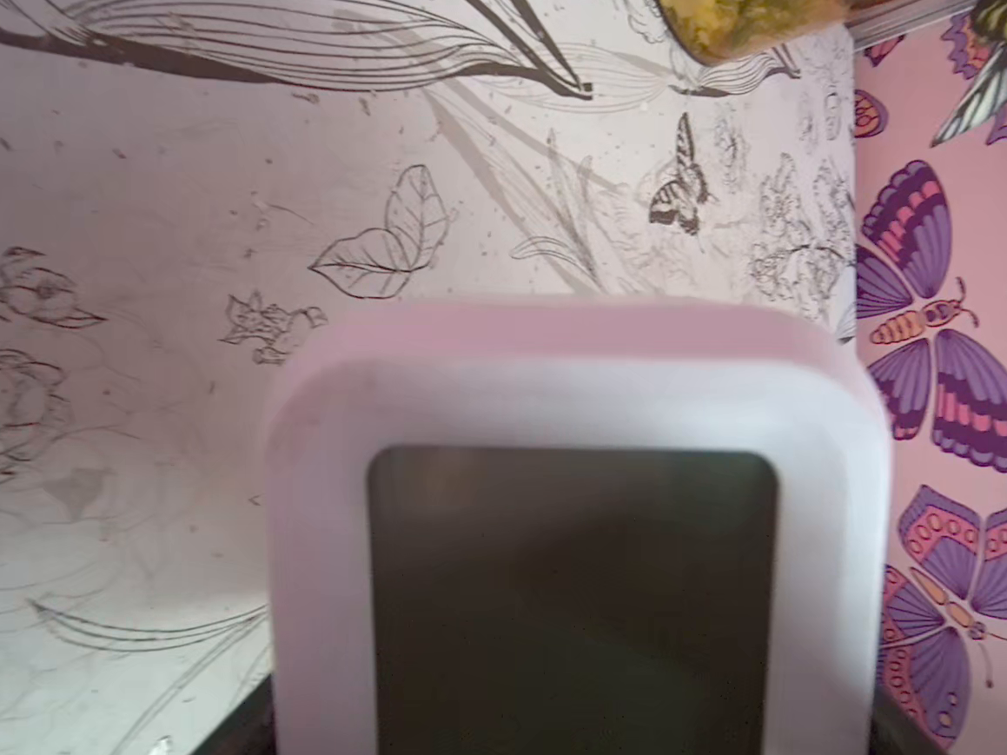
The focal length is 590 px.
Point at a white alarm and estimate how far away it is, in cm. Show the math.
Pixel: (677, 444)
Endpoints: (271, 590), (879, 590)
Apparent size = 879 - 271 = 608 px
True size ~ 6.8 cm
Depth = focal length * true size / apparent size = 590 * 6.8 / 608 = 6.6 cm
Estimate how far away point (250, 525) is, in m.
0.191
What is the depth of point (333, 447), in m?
0.062
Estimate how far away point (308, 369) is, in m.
0.061
